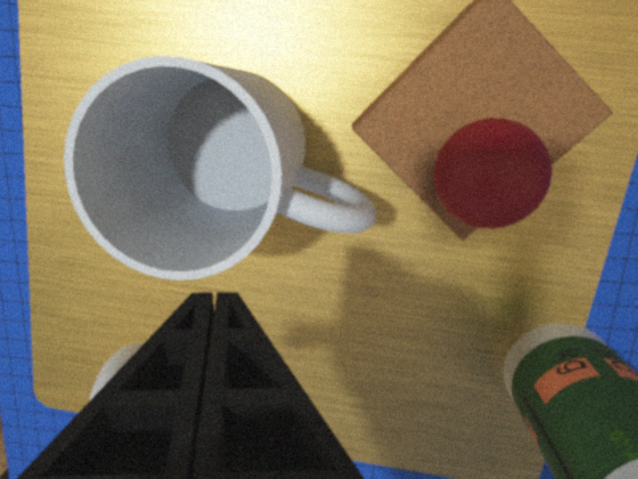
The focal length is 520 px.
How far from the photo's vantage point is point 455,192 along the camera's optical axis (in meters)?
0.183

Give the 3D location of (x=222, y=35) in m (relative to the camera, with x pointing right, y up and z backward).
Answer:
(-0.047, 0.099, -0.246)

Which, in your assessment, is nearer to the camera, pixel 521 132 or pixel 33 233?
pixel 521 132

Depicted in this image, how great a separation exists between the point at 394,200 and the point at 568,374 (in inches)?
4.34

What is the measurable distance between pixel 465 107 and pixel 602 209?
0.103 metres

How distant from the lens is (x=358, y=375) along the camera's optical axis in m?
0.293

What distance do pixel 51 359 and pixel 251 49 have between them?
21.7 cm

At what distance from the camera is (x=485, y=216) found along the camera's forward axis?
18.2 cm

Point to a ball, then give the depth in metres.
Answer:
(492,173), 0.174 metres

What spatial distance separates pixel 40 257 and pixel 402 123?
214 millimetres

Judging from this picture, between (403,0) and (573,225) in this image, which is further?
(573,225)

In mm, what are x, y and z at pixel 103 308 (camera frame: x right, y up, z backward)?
(-125, -40, -290)

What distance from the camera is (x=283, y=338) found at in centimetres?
28.9

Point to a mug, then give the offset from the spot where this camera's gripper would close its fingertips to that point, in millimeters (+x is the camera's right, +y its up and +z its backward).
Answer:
[194,166], offset (-42, 54, -150)

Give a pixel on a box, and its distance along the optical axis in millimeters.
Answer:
(473, 87), 204 millimeters

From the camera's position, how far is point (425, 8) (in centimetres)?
24.0

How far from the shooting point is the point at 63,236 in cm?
27.9

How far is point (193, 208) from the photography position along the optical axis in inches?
9.82

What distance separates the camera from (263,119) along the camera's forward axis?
0.159 m

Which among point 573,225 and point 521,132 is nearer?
point 521,132
